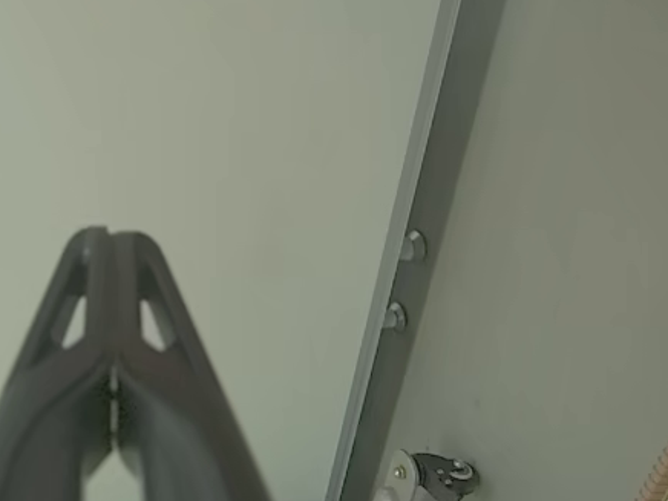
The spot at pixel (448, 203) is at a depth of 95 centimeters.
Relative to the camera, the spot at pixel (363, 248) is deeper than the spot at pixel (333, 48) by 14 centimeters.
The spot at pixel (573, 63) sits 77 centimeters from the camera.
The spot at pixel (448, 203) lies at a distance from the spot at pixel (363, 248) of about 12 centimeters.
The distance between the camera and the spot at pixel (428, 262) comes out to 100 centimeters.
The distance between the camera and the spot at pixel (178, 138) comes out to 75 centimeters.
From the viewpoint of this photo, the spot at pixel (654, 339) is 70 centimeters away.
